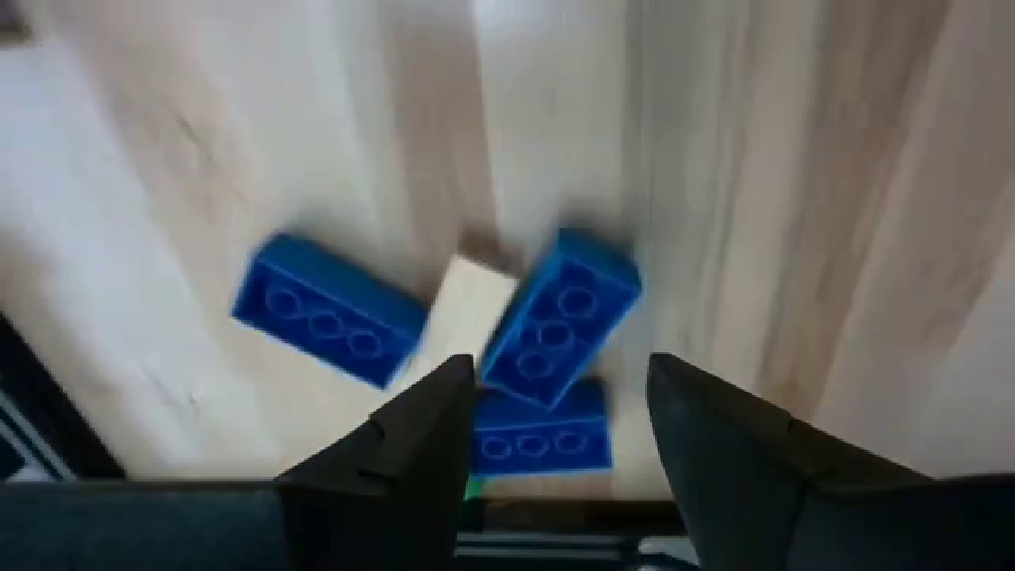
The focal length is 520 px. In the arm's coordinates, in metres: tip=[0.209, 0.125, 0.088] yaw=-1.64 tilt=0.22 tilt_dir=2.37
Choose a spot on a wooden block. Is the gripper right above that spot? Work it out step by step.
Wooden block: at (478, 287)
Where the gripper would land: (575, 233)
Error right in the picture ≈ -0.034 m
Error up in the picture ≈ -0.021 m
Picture right, in the arm's axes = (cos(yaw), sin(yaw)) = (cos(-1.64), sin(-1.64)) = (-0.069, -0.998)
Picture up, in the arm's axes = (-sin(yaw), cos(yaw)) = (0.998, -0.069)
Move = error right × picture right + error up × picture up = -0.034 × (-0.069, -0.998) + (-0.021) × (0.998, -0.069) = (-0.019, 0.035) m
New position = tip + move = (0.209, 0.125) + (-0.019, 0.035) = (0.190, 0.160) m
Length of the move = √((-0.019)² + 0.035²) = 0.040 m
Lined up (within 0.02 m)? 0.040 ≥ 0.02, so no
